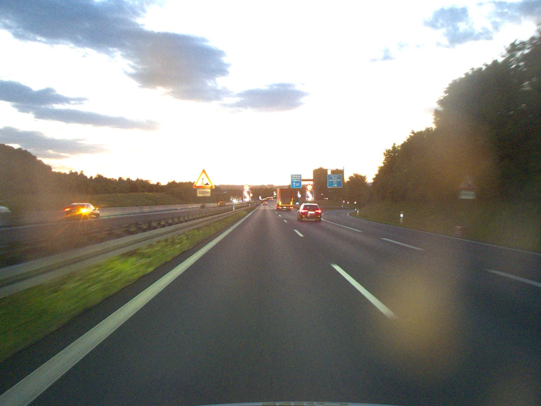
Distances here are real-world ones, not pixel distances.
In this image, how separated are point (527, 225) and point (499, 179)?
5.99 meters

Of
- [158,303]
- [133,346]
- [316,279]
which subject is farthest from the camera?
[316,279]

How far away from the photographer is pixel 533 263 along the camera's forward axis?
14.5 metres

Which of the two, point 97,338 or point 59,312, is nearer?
point 97,338

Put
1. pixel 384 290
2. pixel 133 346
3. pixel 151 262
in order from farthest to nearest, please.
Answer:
pixel 151 262, pixel 384 290, pixel 133 346

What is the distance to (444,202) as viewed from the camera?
47821mm

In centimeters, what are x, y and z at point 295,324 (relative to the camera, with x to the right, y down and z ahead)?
(31, 146, 691)

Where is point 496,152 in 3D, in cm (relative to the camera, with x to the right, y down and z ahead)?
(1470, -313, 3534)

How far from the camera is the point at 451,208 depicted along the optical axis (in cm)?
4188

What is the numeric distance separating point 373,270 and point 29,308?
25.2 ft

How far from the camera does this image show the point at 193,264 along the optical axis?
43.8ft

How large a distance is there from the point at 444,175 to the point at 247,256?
118 ft

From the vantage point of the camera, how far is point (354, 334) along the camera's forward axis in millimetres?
6285

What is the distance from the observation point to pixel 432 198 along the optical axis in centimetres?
4828

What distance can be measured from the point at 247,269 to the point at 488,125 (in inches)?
1156

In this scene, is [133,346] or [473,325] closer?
[133,346]

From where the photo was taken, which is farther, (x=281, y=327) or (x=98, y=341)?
(x=281, y=327)

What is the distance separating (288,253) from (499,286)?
287 inches

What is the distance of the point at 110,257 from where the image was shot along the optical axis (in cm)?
1042

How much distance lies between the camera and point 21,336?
6.28m

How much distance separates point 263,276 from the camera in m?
11.2

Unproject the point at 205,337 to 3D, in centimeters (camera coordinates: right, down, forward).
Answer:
(-73, 144, 614)

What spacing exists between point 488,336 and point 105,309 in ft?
16.6
